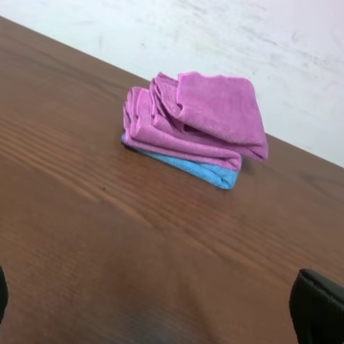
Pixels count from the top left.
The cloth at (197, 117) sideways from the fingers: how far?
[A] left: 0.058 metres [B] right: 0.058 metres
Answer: B
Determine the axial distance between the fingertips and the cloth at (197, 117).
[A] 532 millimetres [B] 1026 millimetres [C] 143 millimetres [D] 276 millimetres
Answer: D
